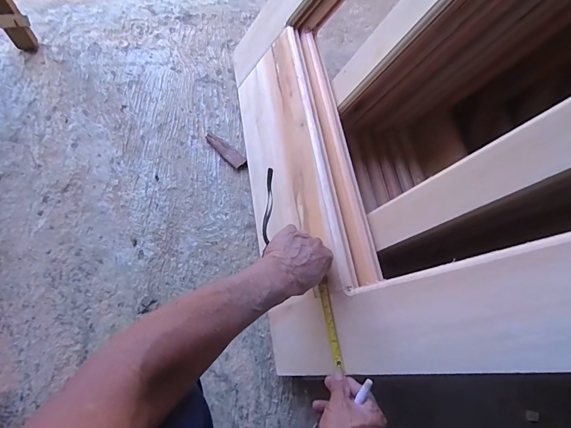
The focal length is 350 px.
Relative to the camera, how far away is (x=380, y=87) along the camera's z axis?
0.658 m

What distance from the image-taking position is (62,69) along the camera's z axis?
0.841 metres

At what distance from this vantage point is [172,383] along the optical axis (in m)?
0.290

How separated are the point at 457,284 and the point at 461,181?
0.448ft

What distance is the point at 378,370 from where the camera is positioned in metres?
0.479

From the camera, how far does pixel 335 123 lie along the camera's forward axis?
0.662 metres

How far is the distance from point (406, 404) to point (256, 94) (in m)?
0.701

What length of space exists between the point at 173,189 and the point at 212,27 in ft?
1.702

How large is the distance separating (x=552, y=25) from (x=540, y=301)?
51.5cm

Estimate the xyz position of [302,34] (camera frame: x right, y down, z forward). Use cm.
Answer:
(3.3, -37.7, 73.2)

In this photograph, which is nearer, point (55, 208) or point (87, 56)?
point (55, 208)

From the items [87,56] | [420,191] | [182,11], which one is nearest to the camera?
[420,191]

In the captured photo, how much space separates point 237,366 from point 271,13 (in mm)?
751

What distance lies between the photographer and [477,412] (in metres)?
0.672

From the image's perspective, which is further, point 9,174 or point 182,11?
point 182,11

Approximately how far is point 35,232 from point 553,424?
1068mm

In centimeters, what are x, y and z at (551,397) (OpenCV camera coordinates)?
(48.6, 33.9, 70.4)

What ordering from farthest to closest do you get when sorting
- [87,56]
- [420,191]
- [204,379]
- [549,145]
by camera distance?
1. [87,56]
2. [204,379]
3. [420,191]
4. [549,145]

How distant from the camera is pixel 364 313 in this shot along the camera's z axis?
0.510m

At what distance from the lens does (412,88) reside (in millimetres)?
696

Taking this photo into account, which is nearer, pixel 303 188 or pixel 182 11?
pixel 303 188

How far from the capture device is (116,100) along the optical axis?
0.830 meters

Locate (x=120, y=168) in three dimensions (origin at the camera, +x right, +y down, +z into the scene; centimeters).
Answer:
(-38.3, -10.5, 76.5)
